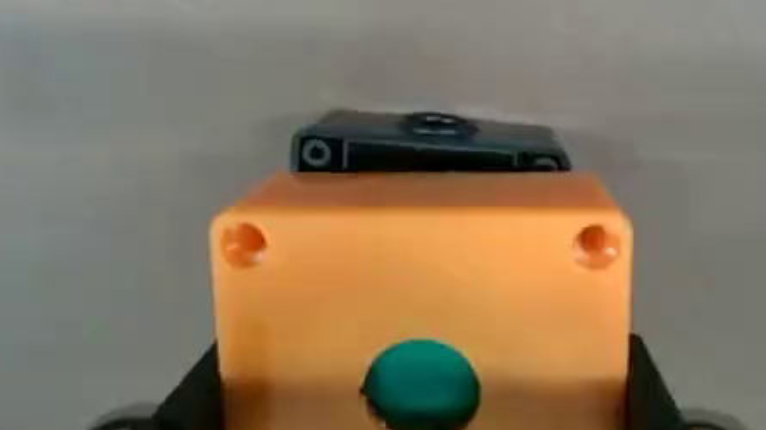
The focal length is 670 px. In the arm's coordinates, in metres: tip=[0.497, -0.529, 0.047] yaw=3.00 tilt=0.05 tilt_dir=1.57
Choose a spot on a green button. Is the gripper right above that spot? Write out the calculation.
Green button: at (422, 384)
Going straight down, the gripper lands at: (435, 349)
Gap right in the picture ≈ -0.001 m
Gap up in the picture ≈ 0.009 m, after correcting for the viewing angle (in raw pixels, the point is below the landing spot)
Picture right, in the arm's axes = (cos(yaw), sin(yaw)) = (cos(3.00), sin(3.00)) = (-0.990, 0.141)
Picture up, in the arm's axes = (-sin(yaw), cos(yaw)) = (-0.141, -0.990)
Move = gap right × picture right + gap up × picture up = -0.001 × (-0.990, 0.141) + 0.009 × (-0.141, -0.990) = (0.000, -0.009) m
Goal = tip + move = (0.497, -0.529) + (0.000, -0.009) = (0.497, -0.538) m
Distance to move = √(0.000² + (-0.009)²) = 0.009 m
Lined up (within 0.02 m)? 0.009 < 0.02, so yes
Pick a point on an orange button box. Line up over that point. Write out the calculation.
Orange button box: at (422, 296)
Going straight down, the gripper lands at: (435, 349)
Gap right in the picture ≈ -0.001 m
Gap up in the picture ≈ 0.026 m
Picture right, in the arm's axes = (cos(yaw), sin(yaw)) = (cos(3.00), sin(3.00)) = (-0.990, 0.141)
Picture up, in the arm's axes = (-sin(yaw), cos(yaw)) = (-0.141, -0.990)
Move = gap right × picture right + gap up × picture up = -0.001 × (-0.990, 0.141) + 0.026 × (-0.141, -0.990) = (-0.003, -0.026) m
Goal = tip + move = (0.497, -0.529) + (-0.003, -0.026) = (0.494, -0.555) m
Distance to move = √((-0.003)² + (-0.026)²) = 0.026 m
Lined up already (within 0.02 m)? 0.026 ≥ 0.02, so no
